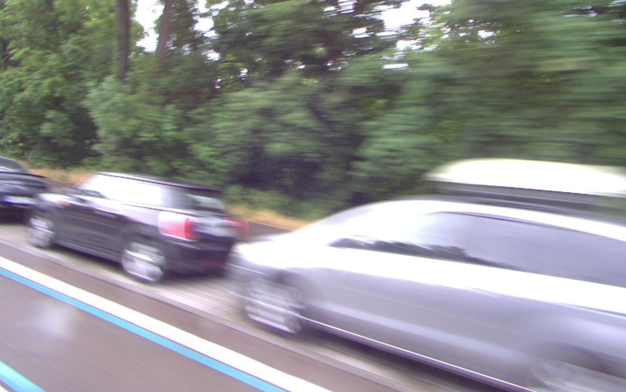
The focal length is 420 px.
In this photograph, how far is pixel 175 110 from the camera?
16168 mm

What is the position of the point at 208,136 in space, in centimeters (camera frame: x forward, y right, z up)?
(1625, -415, 224)

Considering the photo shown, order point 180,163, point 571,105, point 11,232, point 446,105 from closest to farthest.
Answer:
point 571,105 → point 11,232 → point 446,105 → point 180,163

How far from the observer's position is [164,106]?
55.6ft

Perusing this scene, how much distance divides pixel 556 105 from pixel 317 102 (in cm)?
691

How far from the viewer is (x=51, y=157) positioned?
19895mm

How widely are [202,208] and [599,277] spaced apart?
15.0 feet

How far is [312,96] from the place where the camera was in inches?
472

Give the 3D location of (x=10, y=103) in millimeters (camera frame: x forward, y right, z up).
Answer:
(17899, -13492, 3938)

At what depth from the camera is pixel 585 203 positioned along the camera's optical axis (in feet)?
12.0

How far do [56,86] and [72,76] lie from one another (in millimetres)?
3694

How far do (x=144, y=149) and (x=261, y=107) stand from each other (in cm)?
678

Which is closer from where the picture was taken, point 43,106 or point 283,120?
point 283,120

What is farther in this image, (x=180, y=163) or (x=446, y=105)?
(x=180, y=163)

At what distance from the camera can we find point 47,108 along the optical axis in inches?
732

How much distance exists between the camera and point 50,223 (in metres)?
6.48

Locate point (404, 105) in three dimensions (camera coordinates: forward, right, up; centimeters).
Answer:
(1095, 236, 227)

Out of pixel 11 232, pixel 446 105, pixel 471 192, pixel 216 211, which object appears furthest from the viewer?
pixel 446 105

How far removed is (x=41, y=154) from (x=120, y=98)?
10.6 metres

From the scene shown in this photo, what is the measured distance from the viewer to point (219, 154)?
1455 centimetres

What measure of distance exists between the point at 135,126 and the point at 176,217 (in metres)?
10.5

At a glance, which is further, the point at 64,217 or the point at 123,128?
the point at 123,128

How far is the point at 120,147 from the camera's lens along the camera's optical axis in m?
17.1
